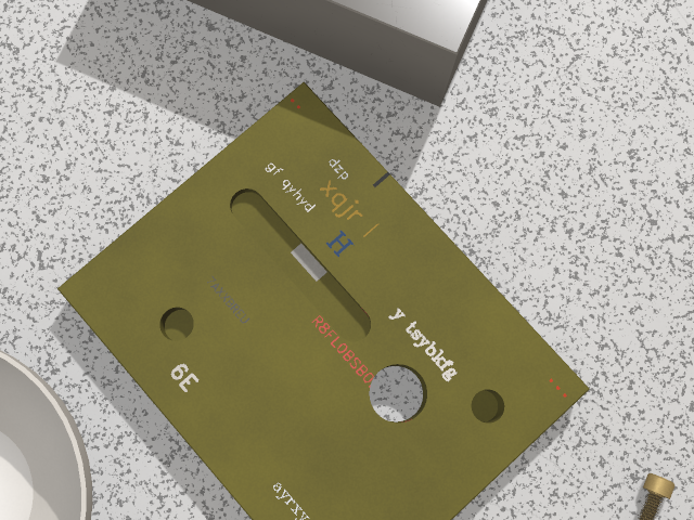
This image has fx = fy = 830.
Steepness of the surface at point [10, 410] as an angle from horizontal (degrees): 30 degrees
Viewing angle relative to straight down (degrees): 10 degrees
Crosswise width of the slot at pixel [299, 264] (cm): 1.2 cm
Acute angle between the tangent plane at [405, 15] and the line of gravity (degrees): 90 degrees
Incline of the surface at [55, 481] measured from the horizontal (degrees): 32 degrees
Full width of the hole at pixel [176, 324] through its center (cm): 1.2 cm
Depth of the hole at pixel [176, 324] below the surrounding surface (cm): 0.8 cm
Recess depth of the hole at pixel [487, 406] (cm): 1.2 cm
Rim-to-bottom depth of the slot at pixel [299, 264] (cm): 0.5 cm
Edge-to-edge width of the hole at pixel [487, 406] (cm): 1.1 cm
